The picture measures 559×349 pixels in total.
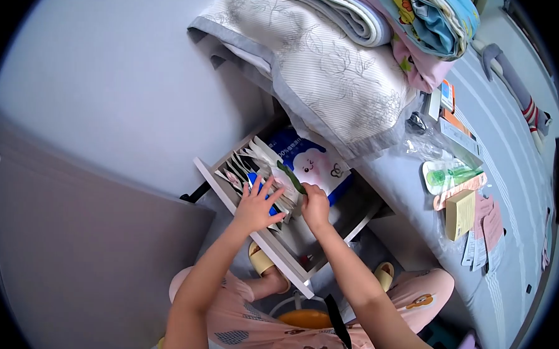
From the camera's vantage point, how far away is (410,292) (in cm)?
31.3

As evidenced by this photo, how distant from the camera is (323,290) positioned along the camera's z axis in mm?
683

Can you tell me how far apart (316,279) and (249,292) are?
1.061ft

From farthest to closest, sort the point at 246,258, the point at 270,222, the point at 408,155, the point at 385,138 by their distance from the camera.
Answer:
the point at 246,258 > the point at 270,222 > the point at 408,155 > the point at 385,138

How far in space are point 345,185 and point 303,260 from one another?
0.978 ft

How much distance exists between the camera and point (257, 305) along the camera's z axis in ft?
2.25

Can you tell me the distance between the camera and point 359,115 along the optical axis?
0.27 meters

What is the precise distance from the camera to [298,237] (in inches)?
25.49

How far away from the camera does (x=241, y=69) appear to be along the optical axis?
40.5cm

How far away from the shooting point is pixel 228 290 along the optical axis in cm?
39.5

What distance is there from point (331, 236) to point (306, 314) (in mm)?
307

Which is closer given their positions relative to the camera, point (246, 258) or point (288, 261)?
point (288, 261)

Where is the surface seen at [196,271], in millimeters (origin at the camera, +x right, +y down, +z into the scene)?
(-155, 181, 303)

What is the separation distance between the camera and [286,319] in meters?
0.48

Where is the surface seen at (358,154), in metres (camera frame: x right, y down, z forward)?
(0.143, -0.036, 0.326)

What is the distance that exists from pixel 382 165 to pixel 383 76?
175mm

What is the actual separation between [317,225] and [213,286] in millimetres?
259

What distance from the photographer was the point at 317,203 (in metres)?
0.45

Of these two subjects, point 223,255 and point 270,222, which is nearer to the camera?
point 223,255

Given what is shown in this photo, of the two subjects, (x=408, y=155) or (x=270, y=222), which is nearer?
(x=408, y=155)

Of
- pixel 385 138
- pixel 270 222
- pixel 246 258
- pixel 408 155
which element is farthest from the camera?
pixel 246 258

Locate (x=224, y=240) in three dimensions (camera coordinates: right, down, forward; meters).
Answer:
(-0.109, 0.133, 0.360)

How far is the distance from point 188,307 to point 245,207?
10.20 inches
